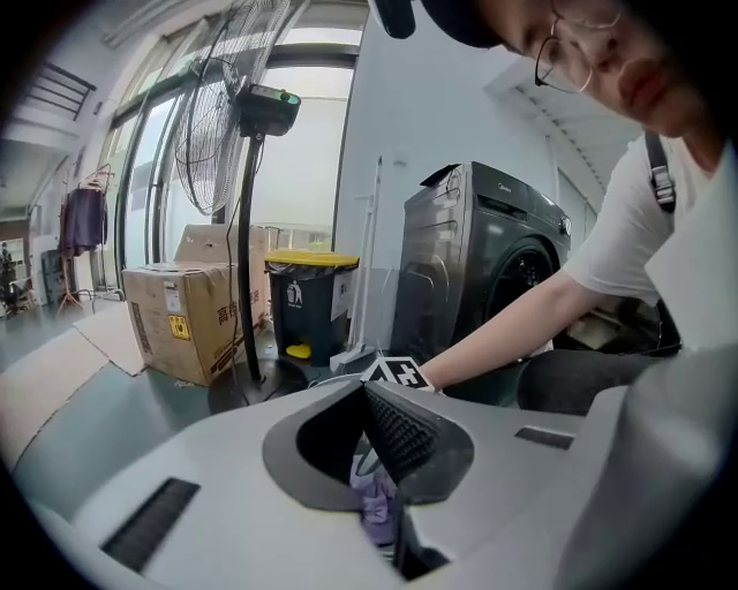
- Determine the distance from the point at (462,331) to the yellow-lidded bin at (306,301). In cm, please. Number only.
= 60.9
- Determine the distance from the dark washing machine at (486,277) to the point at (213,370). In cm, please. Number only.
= 102.5
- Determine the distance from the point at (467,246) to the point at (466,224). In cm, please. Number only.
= 5.7
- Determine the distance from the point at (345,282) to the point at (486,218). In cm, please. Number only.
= 63.8
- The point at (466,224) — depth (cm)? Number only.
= 38.0
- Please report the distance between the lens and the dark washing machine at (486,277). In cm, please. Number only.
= 40.5
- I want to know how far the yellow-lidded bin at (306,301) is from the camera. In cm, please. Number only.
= 73.8
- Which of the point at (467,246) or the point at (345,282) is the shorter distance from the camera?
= point at (467,246)
